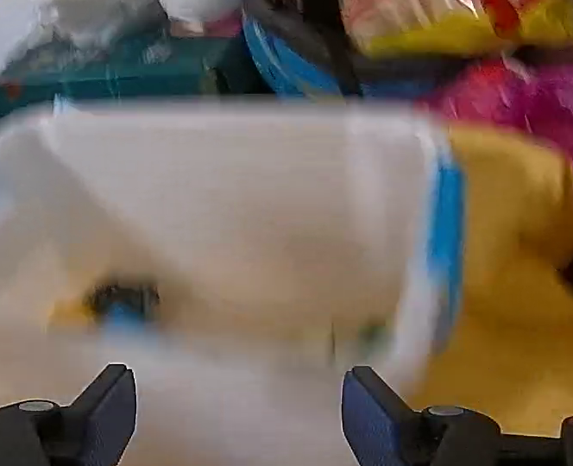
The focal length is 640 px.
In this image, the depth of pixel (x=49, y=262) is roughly forty-two centimetres.
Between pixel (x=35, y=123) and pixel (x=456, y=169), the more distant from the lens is pixel (x=35, y=123).
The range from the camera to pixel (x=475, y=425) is nine centimetres.
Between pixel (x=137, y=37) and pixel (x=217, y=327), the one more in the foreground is pixel (x=217, y=327).
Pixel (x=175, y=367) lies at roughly twenty-one centimetres from the camera.
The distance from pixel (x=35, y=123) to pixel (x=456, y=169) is twenty-six centimetres.
